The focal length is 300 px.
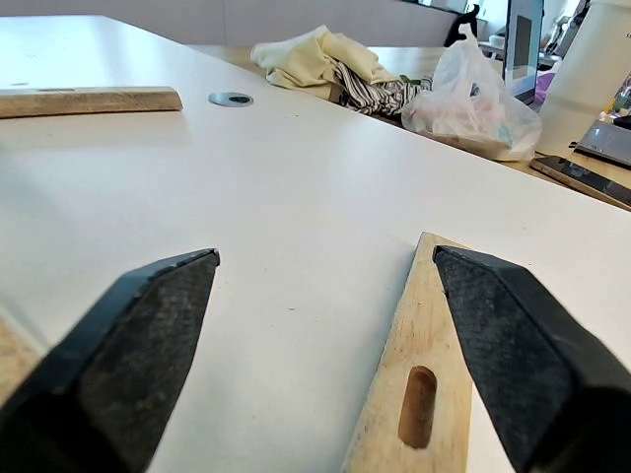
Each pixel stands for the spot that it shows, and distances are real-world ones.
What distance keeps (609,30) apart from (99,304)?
576 mm

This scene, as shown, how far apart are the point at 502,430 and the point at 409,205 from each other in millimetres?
217

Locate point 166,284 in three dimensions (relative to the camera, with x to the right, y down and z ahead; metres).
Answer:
(-0.036, 0.009, 0.070)

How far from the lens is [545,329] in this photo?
0.181 ft

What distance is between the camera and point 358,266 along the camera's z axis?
7.64 inches

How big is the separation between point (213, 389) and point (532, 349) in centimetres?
11.6

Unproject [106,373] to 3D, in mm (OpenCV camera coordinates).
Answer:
(-38, 23, 53)

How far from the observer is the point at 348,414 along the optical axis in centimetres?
12.4

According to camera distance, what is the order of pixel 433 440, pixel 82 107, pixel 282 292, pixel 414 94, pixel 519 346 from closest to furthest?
pixel 519 346
pixel 433 440
pixel 282 292
pixel 82 107
pixel 414 94

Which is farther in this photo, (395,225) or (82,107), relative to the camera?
(82,107)

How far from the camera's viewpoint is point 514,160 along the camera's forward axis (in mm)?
425

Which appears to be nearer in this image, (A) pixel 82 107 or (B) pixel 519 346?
(B) pixel 519 346

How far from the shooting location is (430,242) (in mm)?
187

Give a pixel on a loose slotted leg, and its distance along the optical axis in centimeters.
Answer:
(418, 393), 11.8 centimeters

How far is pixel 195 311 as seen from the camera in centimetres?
8.4

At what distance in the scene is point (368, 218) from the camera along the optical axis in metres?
0.24

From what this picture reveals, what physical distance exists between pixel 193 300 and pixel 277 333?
0.07 m

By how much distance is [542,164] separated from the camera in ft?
1.35
